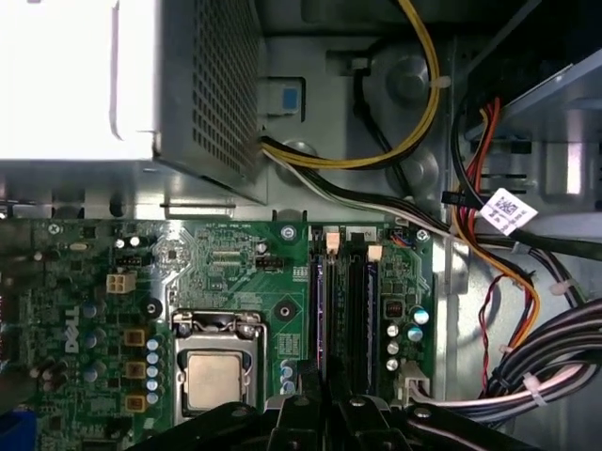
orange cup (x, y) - No orange cup visible.
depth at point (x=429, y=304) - 202mm.
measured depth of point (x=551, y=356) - 140mm.
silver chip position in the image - (x=212, y=380)
